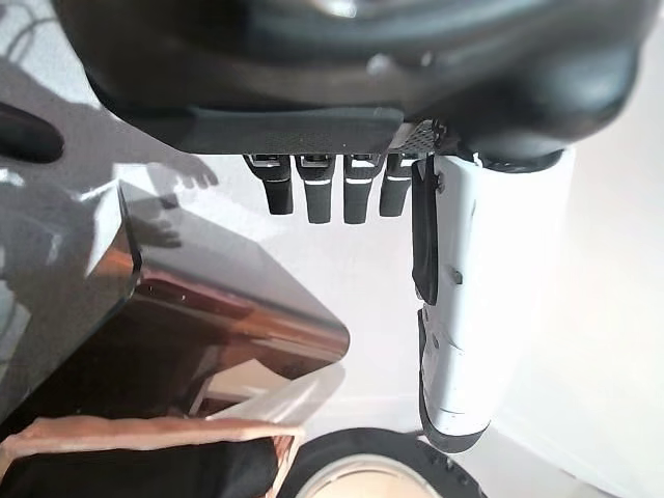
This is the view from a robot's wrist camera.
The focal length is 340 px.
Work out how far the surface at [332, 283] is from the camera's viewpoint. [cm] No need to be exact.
87
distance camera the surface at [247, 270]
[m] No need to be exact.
0.42
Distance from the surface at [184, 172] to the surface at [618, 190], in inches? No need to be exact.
52
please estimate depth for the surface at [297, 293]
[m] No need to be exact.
0.45
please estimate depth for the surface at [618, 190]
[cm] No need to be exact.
114
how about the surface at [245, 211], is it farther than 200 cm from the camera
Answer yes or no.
No.
